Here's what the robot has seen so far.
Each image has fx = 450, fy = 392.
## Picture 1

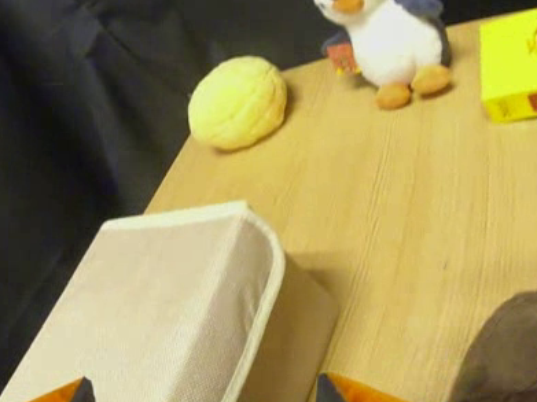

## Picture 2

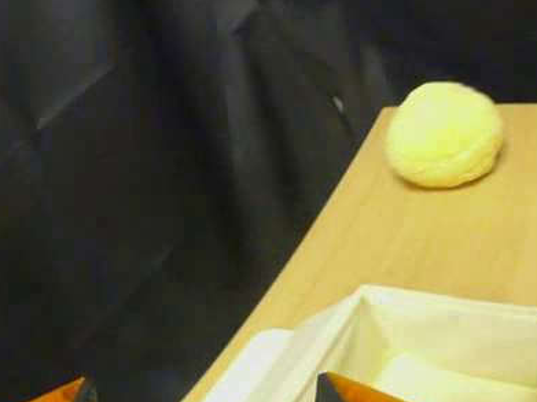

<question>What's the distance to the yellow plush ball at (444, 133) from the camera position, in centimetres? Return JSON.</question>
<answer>{"value_cm": 56.2}</answer>
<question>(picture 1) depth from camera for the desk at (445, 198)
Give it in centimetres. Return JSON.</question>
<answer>{"value_cm": 46.5}</answer>
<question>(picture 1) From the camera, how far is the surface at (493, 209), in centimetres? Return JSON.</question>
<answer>{"value_cm": 41.9}</answer>
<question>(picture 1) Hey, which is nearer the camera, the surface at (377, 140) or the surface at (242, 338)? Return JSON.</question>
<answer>{"value": "surface at (242, 338)"}</answer>
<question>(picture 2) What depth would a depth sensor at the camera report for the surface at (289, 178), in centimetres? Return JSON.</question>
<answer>{"value_cm": 110.9}</answer>
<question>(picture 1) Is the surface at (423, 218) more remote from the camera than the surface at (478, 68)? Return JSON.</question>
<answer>{"value": false}</answer>
